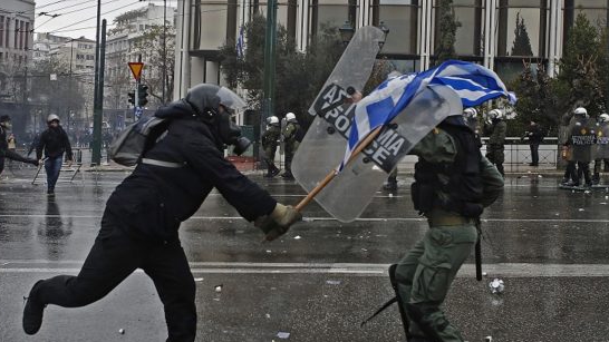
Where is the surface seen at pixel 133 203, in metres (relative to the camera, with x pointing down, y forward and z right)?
(0.17, 4.37, -0.89)

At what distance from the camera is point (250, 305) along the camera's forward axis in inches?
255

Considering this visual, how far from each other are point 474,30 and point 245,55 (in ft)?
45.7

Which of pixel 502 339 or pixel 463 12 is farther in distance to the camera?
pixel 463 12

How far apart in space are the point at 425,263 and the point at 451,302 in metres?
2.27

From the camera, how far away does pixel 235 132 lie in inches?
185

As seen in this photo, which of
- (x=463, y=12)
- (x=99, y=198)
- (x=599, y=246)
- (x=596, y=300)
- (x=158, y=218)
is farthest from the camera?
(x=463, y=12)

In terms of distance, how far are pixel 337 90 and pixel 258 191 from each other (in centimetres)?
74

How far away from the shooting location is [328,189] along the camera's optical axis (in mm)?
4493

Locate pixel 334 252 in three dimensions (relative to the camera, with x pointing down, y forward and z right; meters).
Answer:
(0.89, 9.10, 0.32)

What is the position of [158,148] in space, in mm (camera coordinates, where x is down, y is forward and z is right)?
(-118, 4484, -775)

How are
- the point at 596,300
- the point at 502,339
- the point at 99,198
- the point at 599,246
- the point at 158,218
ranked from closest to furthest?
the point at 158,218 < the point at 502,339 < the point at 596,300 < the point at 599,246 < the point at 99,198

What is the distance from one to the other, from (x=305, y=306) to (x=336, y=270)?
61.1 inches

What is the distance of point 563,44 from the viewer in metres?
45.1

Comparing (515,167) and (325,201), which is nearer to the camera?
(325,201)

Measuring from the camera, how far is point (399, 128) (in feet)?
13.8

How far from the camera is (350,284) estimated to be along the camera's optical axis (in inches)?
286

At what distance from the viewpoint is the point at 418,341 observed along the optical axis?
4820 millimetres

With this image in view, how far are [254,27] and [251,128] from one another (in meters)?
11.5

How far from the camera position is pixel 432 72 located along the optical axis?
4.39 meters

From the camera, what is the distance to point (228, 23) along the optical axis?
46.9m

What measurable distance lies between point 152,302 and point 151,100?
72381 millimetres

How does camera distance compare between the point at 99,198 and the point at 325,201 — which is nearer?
the point at 325,201
